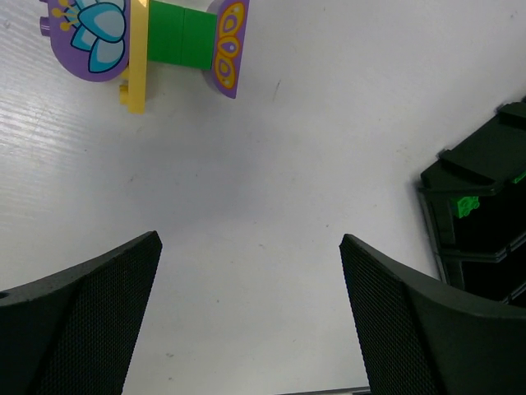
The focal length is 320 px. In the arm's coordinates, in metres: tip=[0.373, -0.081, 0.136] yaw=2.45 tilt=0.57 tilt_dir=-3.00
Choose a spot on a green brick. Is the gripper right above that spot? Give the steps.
Green brick: at (167, 16)
Where the gripper would land: (191, 153)
Gap right in the image ≈ -0.013 m
Gap up in the image ≈ 0.094 m
Image right, in the arm's axes = (cos(yaw), sin(yaw)) = (cos(2.45), sin(2.45)) = (-0.770, 0.638)
Image up, in the arm's axes = (-sin(yaw), cos(yaw)) = (-0.638, -0.770)
Move = gap right × image right + gap up × image up = -0.013 × (-0.770, 0.638) + 0.094 × (-0.638, -0.770) = (-0.050, -0.081) m
Target = tip + move = (0.373, -0.081) + (-0.050, -0.081) = (0.323, -0.162) m
Length of the move = √((-0.050)² + (-0.081)²) = 0.095 m
Lined up (within 0.02 m)? 0.095 ≥ 0.02, so no
